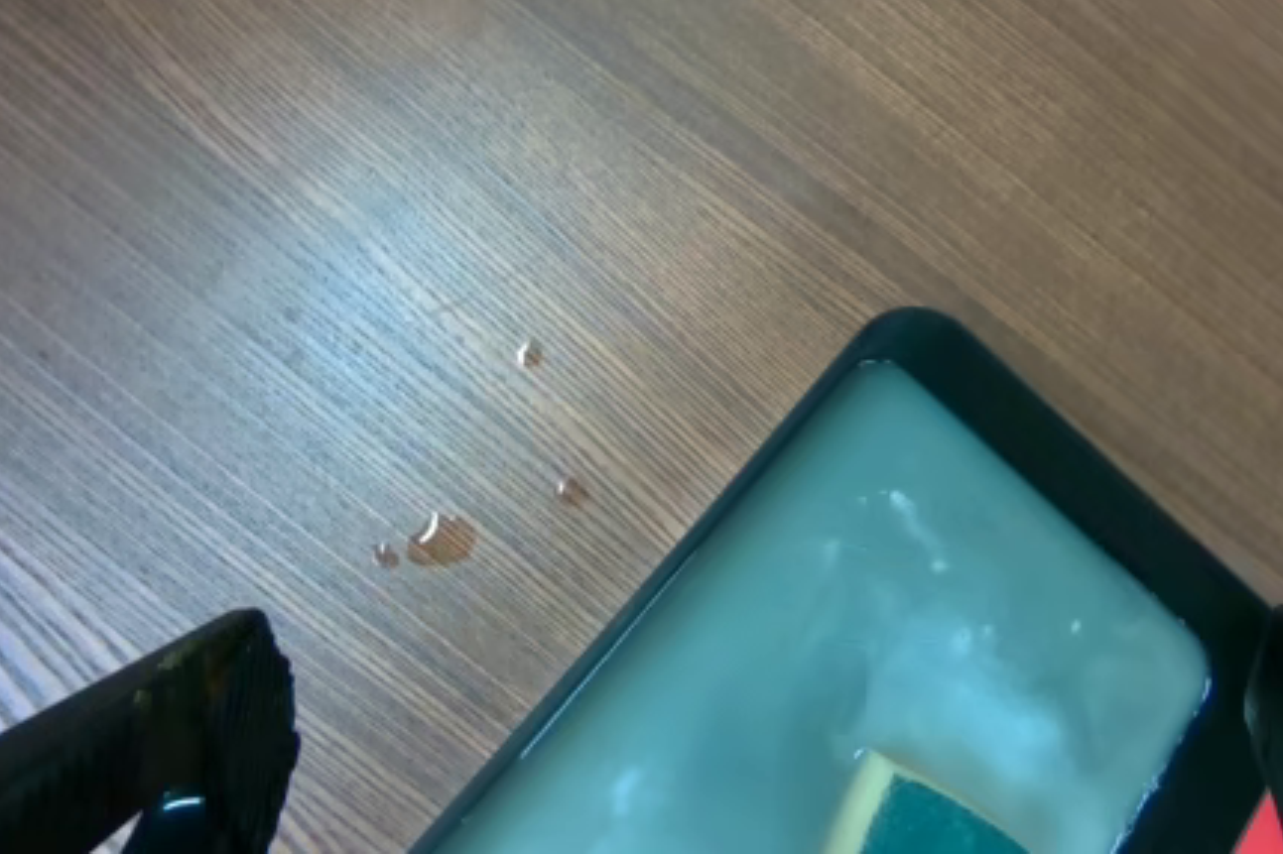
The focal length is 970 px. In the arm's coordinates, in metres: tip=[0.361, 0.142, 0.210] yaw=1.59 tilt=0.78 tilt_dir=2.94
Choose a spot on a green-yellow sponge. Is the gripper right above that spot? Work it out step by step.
Green-yellow sponge: at (921, 810)
Spot straight below the gripper: (617, 635)
Gap right in the image ≈ 0.088 m
Gap up in the image ≈ -0.048 m
Image right, in the arm's axes = (cos(yaw), sin(yaw)) = (cos(1.59), sin(1.59)) = (-0.019, 1.000)
Image up, in the arm's axes = (-sin(yaw), cos(yaw)) = (-1.000, -0.019)
Move = gap right · image right + gap up · image up = 0.088 · (-0.019, 1.000) + (-0.048) · (-1.000, -0.019) = (0.046, 0.089) m
New position = tip + move = (0.361, 0.142) + (0.046, 0.089) = (0.407, 0.231) m
Distance to move = √(0.046² + 0.089²) = 0.100 m
Lined up (within 0.02 m)? 0.100 ≥ 0.02, so no
